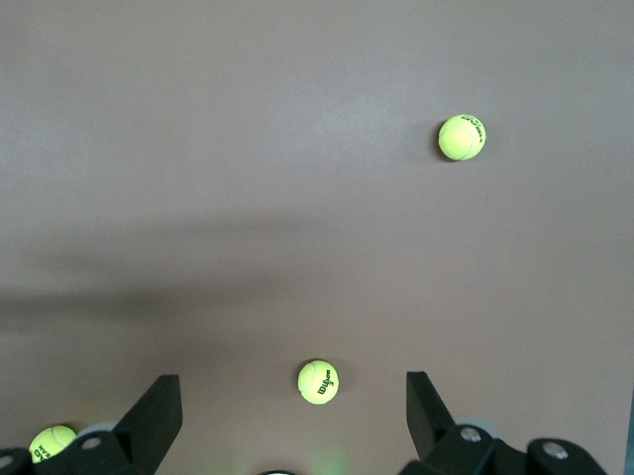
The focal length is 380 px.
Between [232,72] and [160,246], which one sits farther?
[160,246]

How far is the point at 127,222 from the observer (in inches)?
24.01

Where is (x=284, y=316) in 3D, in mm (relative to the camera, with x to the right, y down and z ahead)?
(-59, 131, 653)

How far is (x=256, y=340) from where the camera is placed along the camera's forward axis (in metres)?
0.66

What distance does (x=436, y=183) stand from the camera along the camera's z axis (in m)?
0.62

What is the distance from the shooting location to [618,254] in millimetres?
655

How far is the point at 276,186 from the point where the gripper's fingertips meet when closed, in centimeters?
47.1

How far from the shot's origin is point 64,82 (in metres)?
0.56

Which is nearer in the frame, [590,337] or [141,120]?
[141,120]

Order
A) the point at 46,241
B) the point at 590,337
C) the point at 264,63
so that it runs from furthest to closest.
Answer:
the point at 590,337 > the point at 46,241 > the point at 264,63

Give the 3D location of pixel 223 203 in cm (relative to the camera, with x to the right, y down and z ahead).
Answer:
(-15.3, -5.7, 61.0)

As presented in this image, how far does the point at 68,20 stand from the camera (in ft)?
1.80

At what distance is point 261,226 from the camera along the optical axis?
620mm

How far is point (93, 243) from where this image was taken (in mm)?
614

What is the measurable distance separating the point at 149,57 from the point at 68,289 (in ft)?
1.29

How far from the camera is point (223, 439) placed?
695 mm

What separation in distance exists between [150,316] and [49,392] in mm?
232

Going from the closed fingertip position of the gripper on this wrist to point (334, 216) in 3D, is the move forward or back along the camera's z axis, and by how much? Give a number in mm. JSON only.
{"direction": "forward", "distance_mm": 459}

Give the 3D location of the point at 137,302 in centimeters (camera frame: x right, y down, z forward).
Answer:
(-30.4, 10.6, 63.7)

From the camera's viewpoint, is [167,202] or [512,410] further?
[512,410]

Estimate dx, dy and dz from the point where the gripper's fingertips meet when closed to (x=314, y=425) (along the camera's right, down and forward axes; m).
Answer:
(0.002, 0.280, 0.532)

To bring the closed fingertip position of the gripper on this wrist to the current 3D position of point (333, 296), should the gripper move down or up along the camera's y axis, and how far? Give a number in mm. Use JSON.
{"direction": "down", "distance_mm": 37}

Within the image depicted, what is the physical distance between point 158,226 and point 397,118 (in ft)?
1.37

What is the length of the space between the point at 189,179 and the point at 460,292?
19.12 inches

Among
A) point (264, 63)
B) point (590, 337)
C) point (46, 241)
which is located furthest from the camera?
point (590, 337)

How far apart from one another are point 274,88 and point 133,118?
22.0 cm

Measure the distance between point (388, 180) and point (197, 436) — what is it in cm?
56.7
